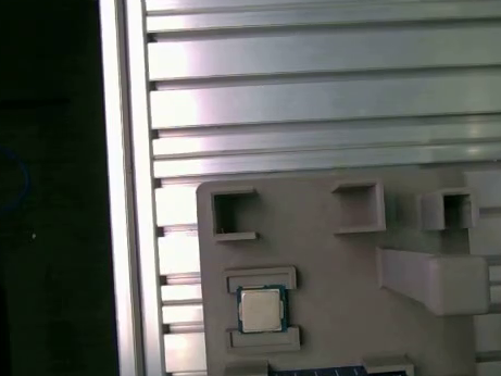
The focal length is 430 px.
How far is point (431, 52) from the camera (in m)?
0.354
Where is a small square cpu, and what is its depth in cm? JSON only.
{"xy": [261, 303], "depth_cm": 33.2}
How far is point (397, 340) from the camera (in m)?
0.347
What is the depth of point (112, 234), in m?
0.351
